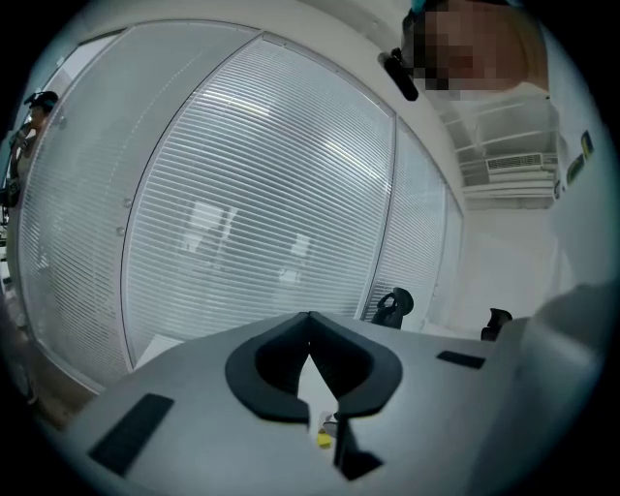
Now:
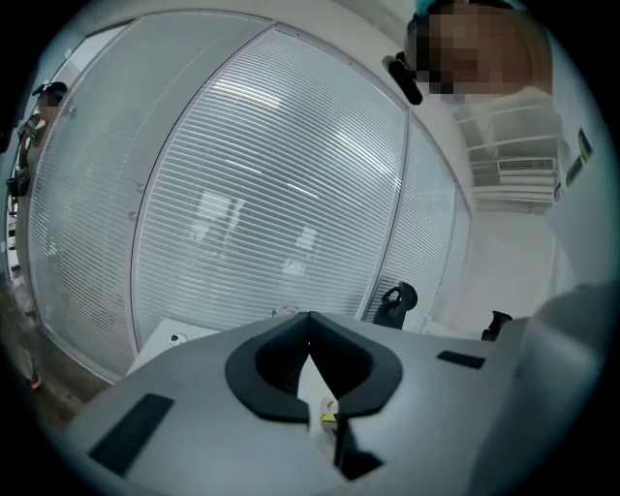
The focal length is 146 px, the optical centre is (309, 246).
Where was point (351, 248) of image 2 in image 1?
[345, 253]
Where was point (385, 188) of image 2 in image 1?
[375, 194]
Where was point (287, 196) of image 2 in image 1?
[279, 203]
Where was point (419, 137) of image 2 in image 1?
[407, 141]
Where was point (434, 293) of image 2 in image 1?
[430, 294]
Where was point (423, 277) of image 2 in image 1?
[418, 280]
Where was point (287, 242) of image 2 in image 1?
[281, 249]
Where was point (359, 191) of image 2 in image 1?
[351, 196]
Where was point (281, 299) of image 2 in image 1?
[278, 308]
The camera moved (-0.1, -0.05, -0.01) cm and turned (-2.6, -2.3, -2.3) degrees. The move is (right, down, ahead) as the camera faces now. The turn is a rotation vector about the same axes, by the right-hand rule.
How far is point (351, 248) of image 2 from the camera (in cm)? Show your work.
Same point in image 1: (345, 253)
Lens distortion: small
Corrected for the turn = (345, 253) rotated by (2.6, 2.3, 2.3) degrees = (351, 248)
Parallax in x = 351 - 351 = 0 px, too small to triangulate
Depth: about 66.1 cm
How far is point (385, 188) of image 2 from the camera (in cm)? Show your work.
Same point in image 1: (375, 194)
Lens distortion: too large to triangulate
Depth: about 70.2 cm
